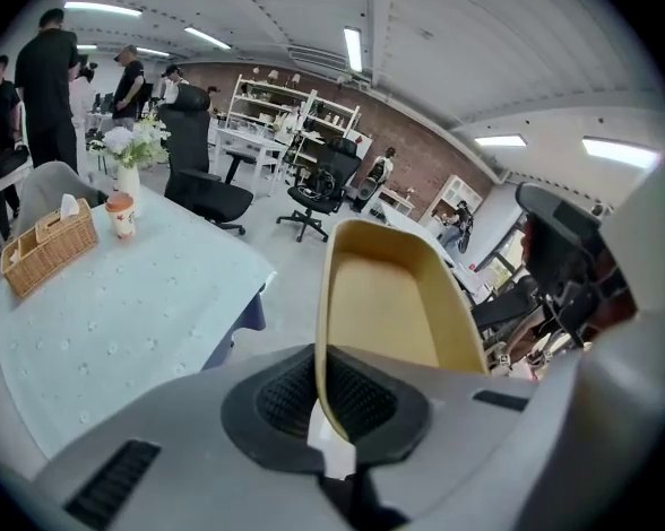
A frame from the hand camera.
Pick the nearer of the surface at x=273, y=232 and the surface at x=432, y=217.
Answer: the surface at x=273, y=232
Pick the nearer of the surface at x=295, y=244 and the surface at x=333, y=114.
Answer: the surface at x=295, y=244
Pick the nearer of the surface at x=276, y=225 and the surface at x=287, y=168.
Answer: the surface at x=276, y=225
